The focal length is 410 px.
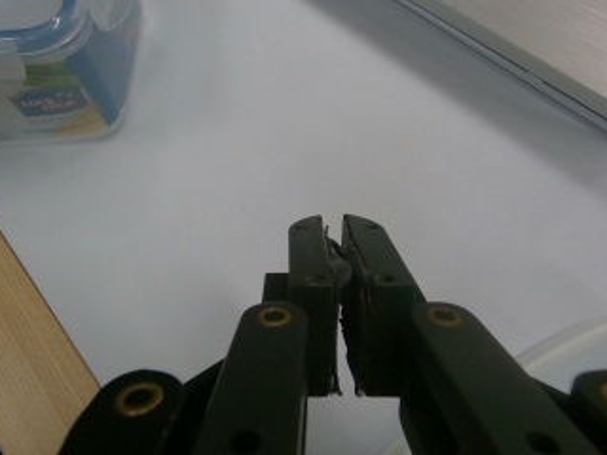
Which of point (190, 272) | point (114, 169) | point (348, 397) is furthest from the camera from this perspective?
point (114, 169)

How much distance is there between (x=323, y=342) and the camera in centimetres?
7.7

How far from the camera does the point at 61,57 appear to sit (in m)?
0.162

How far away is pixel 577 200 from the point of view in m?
0.198

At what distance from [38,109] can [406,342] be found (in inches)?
7.66

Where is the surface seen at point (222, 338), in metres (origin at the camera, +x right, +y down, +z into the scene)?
(-0.034, 0.046, 0.170)

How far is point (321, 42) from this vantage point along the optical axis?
24.9cm

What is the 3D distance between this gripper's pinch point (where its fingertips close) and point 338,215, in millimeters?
86

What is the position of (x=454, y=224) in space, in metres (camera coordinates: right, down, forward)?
(0.070, -0.001, 0.193)

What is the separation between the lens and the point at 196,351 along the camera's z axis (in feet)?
0.549

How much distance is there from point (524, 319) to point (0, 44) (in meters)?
0.233

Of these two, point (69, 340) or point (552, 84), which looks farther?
point (552, 84)

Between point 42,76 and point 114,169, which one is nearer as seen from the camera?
point 42,76

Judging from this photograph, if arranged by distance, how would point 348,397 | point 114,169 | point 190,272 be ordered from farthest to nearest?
point 114,169
point 190,272
point 348,397

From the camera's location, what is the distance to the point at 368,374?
76 millimetres

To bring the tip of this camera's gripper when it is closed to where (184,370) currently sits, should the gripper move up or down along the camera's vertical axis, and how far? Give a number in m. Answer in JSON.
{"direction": "down", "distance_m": 0.049}

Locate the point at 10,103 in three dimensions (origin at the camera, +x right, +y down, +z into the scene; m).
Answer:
(-0.129, -0.055, 0.178)

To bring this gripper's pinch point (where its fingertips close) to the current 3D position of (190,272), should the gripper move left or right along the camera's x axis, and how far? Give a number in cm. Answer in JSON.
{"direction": "left", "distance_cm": 5.7}

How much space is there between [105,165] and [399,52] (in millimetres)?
178

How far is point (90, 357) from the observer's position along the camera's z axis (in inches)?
6.58

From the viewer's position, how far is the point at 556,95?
22.3 cm

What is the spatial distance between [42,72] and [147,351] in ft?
0.402

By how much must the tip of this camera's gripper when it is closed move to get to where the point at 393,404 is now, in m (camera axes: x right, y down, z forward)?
(0.028, 0.059, 0.045)

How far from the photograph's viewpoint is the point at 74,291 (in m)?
0.180

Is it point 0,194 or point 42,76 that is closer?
point 42,76

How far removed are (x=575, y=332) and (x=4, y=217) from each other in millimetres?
262

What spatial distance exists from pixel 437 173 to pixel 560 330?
88 mm
